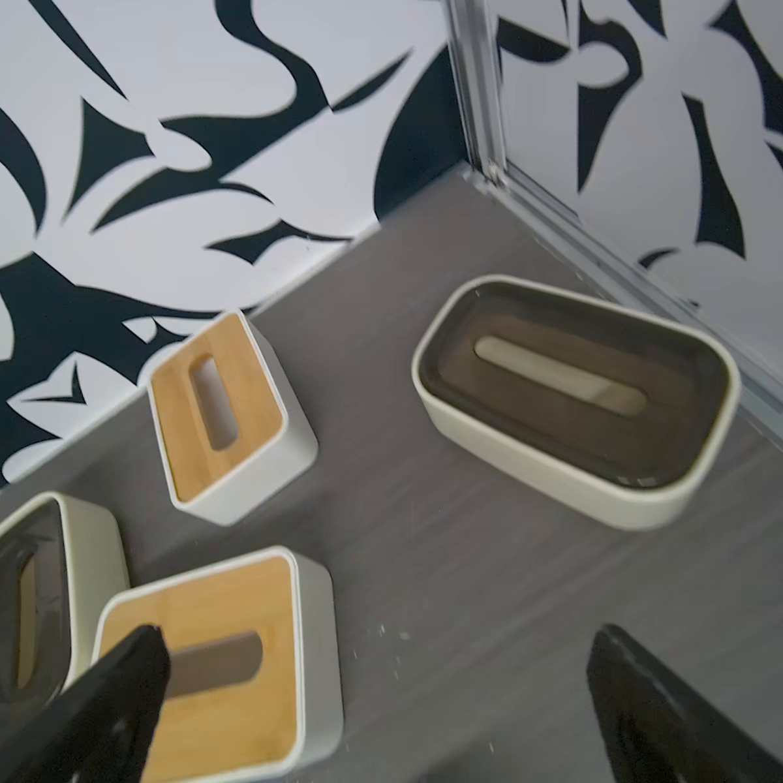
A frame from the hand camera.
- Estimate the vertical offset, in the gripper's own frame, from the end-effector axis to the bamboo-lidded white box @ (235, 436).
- down 11.7 cm
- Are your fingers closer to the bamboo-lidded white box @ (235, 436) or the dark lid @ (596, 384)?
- the dark lid
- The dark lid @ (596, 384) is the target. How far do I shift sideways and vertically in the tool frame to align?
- right 13.6 cm and down 3.3 cm
